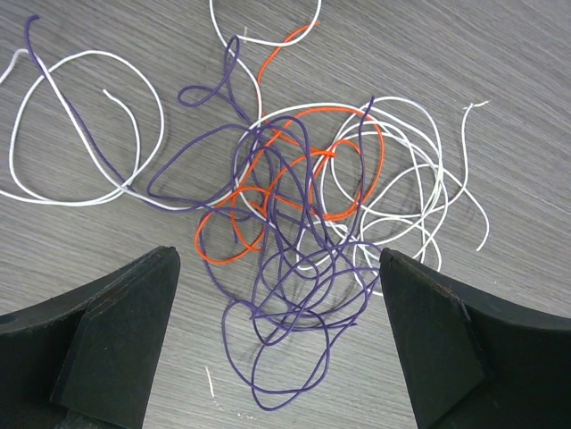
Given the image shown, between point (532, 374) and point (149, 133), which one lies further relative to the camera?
point (149, 133)

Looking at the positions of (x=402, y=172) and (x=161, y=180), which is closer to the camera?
(x=161, y=180)

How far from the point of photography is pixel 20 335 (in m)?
0.06

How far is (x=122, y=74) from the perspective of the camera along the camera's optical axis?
222mm

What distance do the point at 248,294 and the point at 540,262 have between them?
251 mm

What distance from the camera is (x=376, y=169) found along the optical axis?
262mm

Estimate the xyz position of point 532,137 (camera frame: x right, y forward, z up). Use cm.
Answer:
(20.4, 28.7, 6.6)

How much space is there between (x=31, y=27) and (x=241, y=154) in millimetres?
146

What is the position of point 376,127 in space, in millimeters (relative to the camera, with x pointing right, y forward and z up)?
(64, 251, 64)

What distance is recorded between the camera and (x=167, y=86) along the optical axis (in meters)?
0.23

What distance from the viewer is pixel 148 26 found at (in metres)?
0.22

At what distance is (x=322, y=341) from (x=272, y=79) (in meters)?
0.19

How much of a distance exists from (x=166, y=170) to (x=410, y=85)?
18.9 cm

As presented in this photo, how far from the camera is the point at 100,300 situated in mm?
88

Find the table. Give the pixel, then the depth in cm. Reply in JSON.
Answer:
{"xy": [500, 54], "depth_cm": 27.5}

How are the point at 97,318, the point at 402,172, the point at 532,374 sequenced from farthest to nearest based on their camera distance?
the point at 402,172 > the point at 97,318 > the point at 532,374

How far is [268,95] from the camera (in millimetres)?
242

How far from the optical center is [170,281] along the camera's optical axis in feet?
0.46
